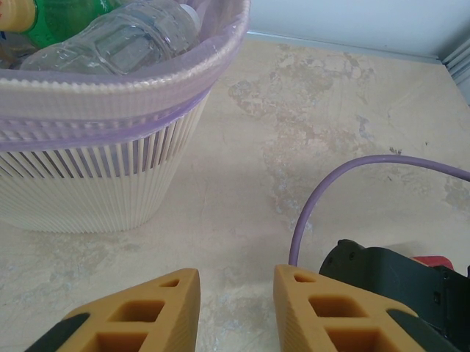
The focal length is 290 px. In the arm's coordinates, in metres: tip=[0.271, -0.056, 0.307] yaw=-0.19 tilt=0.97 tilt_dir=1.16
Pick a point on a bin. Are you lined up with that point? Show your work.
Bin: at (111, 184)
Spot straight below the gripper: (161, 310)
Error right in the picture ≈ -0.059 m
Error up in the picture ≈ 0.076 m
Picture right, in the arm's axes = (cos(yaw), sin(yaw)) = (cos(-0.19), sin(-0.19)) = (0.982, -0.189)
Picture up, in the arm's axes = (-sin(yaw), cos(yaw)) = (0.189, 0.982)
Move = error right × picture right + error up × picture up = -0.059 × (0.982, -0.189) + 0.076 × (0.189, 0.982) = (-0.044, 0.086) m
New position = tip + move = (0.271, -0.056) + (-0.044, 0.086) = (0.227, 0.030) m
Length of the move = √((-0.044)² + 0.086²) = 0.097 m
Lined up (within 0.02 m)? 0.097 ≥ 0.02, so no
